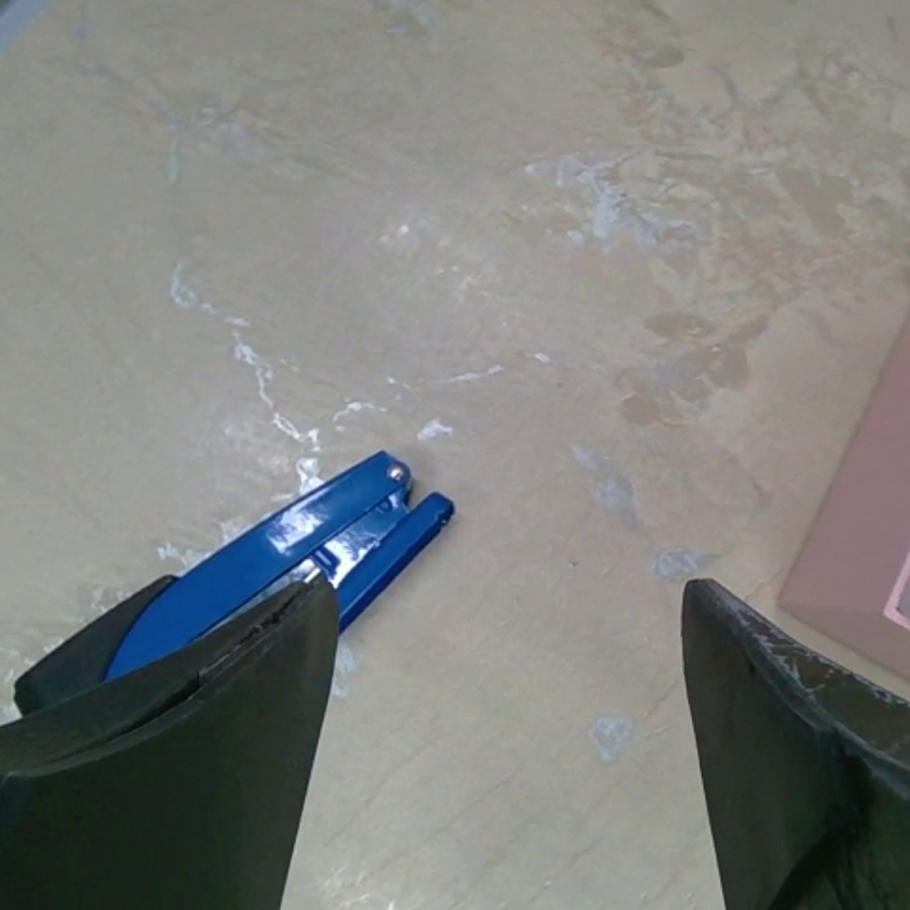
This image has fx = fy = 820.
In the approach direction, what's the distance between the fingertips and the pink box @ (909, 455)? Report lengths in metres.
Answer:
0.112 metres
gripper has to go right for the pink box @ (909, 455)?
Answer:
yes
